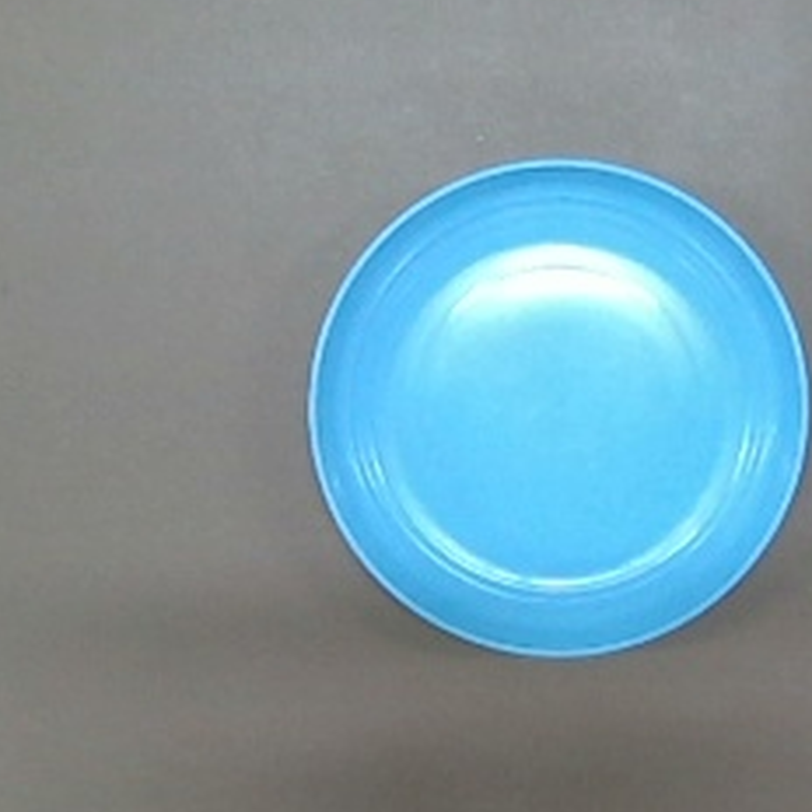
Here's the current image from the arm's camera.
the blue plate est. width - 196 millimeters
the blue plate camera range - 555 millimeters
